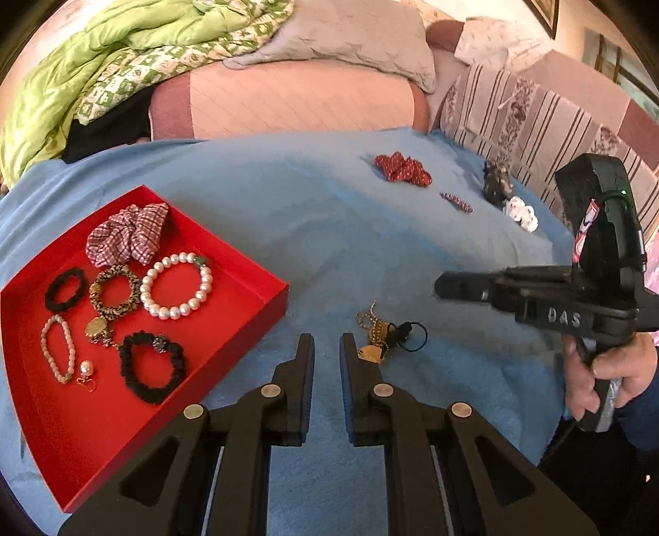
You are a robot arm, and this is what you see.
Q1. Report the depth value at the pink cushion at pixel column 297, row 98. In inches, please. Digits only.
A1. 19.5

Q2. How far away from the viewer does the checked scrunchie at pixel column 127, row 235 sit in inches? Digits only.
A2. 7.2

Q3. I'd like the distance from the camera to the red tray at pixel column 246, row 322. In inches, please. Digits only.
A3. 5.8

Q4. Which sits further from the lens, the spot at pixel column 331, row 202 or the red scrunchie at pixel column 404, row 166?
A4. red scrunchie at pixel column 404, row 166

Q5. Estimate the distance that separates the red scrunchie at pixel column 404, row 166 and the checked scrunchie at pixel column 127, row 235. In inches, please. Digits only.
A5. 15.6

